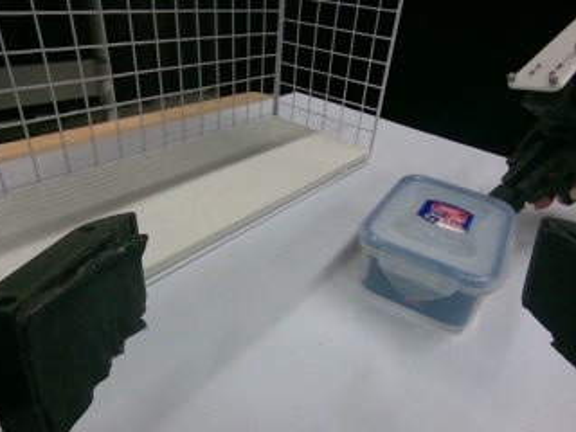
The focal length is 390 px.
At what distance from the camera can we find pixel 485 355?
24.1cm

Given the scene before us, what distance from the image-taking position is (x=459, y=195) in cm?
30.9

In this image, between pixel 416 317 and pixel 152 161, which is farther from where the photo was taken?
pixel 152 161

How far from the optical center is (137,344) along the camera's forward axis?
227 mm

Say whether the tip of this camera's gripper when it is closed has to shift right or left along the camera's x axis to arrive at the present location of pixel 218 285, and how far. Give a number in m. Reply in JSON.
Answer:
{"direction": "left", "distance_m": 0.061}

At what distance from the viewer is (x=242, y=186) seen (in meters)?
0.369

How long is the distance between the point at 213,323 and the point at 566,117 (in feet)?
1.001

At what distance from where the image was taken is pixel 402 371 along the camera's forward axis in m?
0.227

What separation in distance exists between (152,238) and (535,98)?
0.321m

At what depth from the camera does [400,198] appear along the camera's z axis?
29.8 centimetres

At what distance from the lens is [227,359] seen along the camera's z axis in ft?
0.736

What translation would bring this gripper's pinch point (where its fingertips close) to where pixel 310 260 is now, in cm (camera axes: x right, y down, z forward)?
(0.6, 2.7, 19.5)

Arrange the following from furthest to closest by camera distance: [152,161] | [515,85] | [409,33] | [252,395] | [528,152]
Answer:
1. [409,33]
2. [152,161]
3. [528,152]
4. [515,85]
5. [252,395]

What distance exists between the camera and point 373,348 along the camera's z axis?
24.0 cm

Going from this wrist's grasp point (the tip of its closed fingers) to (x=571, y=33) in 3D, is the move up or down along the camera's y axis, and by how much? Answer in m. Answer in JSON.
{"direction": "up", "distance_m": 0.145}

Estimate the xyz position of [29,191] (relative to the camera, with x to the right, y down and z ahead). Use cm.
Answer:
(-21.5, -2.0, 32.9)

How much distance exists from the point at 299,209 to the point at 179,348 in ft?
0.593

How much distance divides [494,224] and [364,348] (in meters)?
0.133

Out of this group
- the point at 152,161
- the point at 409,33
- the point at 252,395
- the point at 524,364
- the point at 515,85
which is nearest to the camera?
the point at 252,395

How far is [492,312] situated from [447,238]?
0.225 feet

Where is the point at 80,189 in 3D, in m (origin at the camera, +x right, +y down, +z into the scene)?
(-0.178, -0.022, 0.337)

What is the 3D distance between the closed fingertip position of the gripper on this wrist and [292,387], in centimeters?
13.2

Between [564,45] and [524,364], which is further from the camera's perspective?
[564,45]

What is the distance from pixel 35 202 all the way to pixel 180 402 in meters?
0.215

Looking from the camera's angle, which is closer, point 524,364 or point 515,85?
point 524,364

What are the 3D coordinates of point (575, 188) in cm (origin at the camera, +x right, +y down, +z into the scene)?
(22.9, -2.2, 30.4)

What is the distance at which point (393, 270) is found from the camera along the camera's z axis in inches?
9.96
